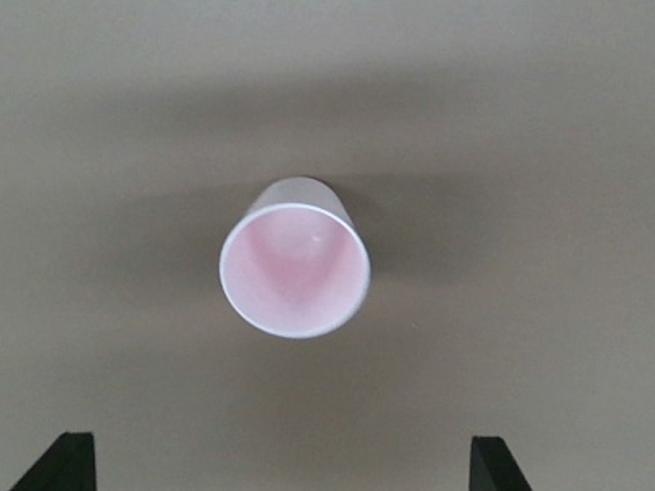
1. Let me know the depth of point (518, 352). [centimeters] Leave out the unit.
44.1
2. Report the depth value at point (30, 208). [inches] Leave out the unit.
15.4
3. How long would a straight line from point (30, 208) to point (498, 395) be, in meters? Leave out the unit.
0.337
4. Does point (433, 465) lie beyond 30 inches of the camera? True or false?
False.
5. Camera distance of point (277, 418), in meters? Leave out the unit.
0.456
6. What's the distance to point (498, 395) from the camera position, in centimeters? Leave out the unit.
45.4
